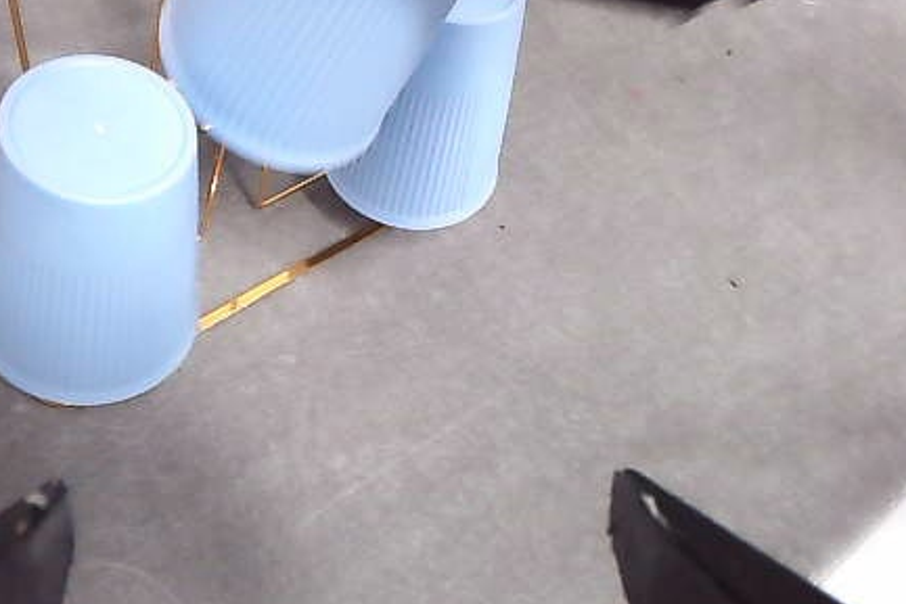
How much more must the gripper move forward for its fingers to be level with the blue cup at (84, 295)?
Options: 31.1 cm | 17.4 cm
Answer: 17.4 cm
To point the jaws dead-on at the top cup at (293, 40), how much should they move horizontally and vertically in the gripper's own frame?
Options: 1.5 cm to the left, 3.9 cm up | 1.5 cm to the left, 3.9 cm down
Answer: 1.5 cm to the left, 3.9 cm up
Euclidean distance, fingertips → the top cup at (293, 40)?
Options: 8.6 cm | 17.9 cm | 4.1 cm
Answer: 17.9 cm
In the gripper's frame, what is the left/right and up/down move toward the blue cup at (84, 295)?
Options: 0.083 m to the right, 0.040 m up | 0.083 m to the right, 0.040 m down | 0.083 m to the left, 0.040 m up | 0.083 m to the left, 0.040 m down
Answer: 0.083 m to the left, 0.040 m down
